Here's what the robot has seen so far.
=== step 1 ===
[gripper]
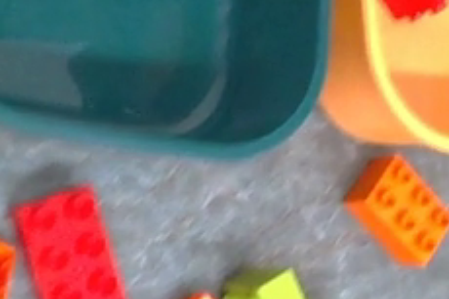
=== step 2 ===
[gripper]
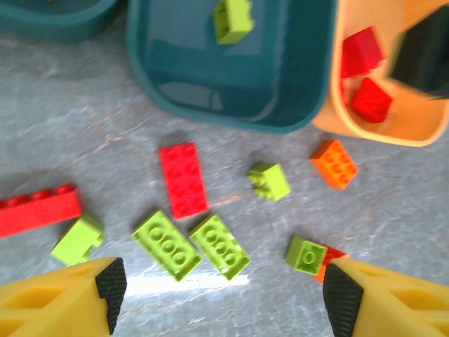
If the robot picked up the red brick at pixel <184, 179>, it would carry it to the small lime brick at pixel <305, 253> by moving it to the right in the frame.
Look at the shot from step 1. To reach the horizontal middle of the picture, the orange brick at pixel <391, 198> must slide left.
